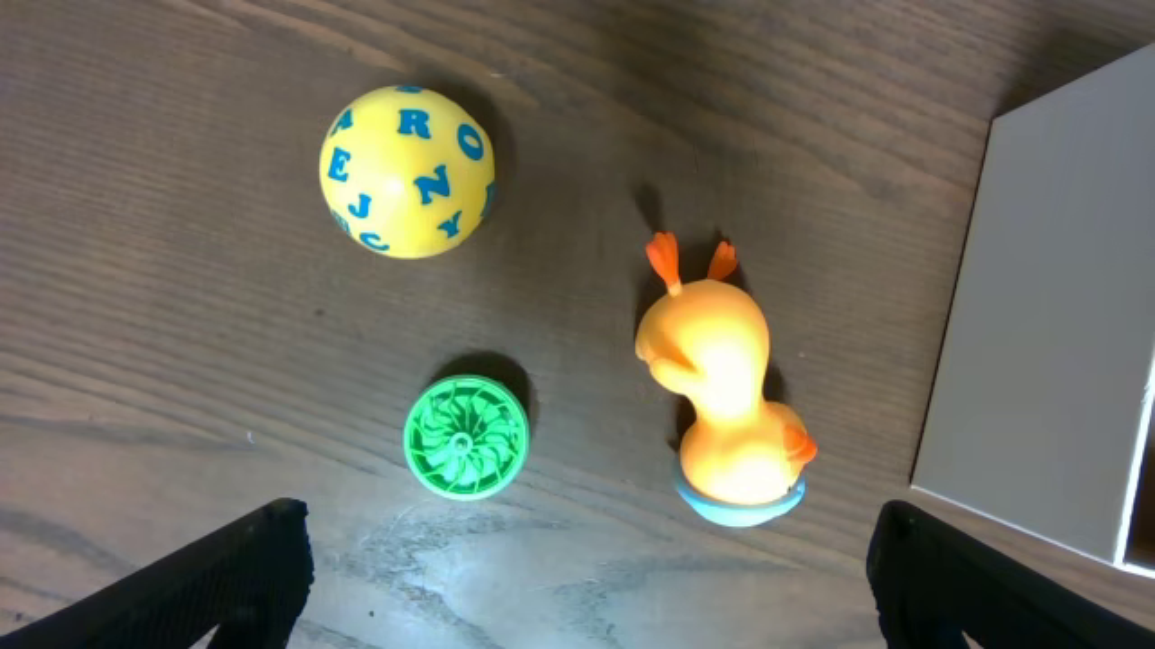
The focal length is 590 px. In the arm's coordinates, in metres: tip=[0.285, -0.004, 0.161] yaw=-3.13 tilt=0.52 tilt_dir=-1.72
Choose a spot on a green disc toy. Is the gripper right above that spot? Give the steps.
Green disc toy: at (466, 424)
Spot straight below the gripper: (542, 419)
Gap right in the picture ≈ -0.032 m
Gap up in the picture ≈ 0.000 m
Picture right, in the arm's axes = (cos(yaw), sin(yaw)) = (cos(-3.13), sin(-3.13)) = (-1.000, -0.012)
Picture up, in the arm's axes = (-sin(yaw), cos(yaw)) = (0.012, -1.000)
Move = gap right · picture right + gap up · picture up = -0.032 · (-1.000, -0.012) + 0.000 · (0.012, -1.000) = (0.032, 0.000) m
Target = tip + move = (0.285, -0.004) + (0.032, 0.000) = (0.317, -0.004) m
Length of the move = √(0.032² + 0.000²) = 0.032 m
Lined up (within 0.02 m)? 0.032 ≥ 0.02, so no
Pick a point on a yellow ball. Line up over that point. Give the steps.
Yellow ball: at (406, 150)
Spot straight below the gripper: (542, 419)
Gap right in the picture ≈ -0.051 m
Gap up in the picture ≈ 0.099 m
Picture right, in the arm's axes = (cos(yaw), sin(yaw)) = (cos(-3.13), sin(-3.13)) = (-1.000, -0.012)
Picture up, in the arm's axes = (-sin(yaw), cos(yaw)) = (0.012, -1.000)
Move = gap right · picture right + gap up · picture up = -0.051 · (-1.000, -0.012) + 0.099 · (0.012, -1.000) = (0.052, -0.098) m
Target = tip + move = (0.285, -0.004) + (0.052, -0.098) = (0.337, -0.102) m
Length of the move = √(0.052² + (-0.098)²) = 0.111 m
Lined up to begin with (within 0.02 m)? 0.111 ≥ 0.02, so no
